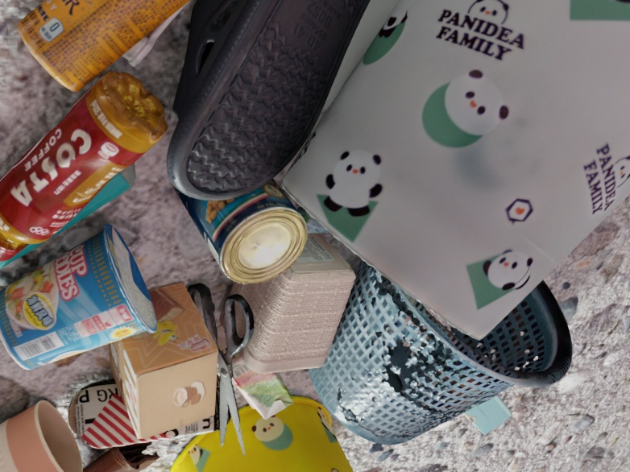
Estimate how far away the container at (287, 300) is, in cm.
71.4
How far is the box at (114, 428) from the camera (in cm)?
75.8
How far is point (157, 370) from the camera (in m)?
0.65
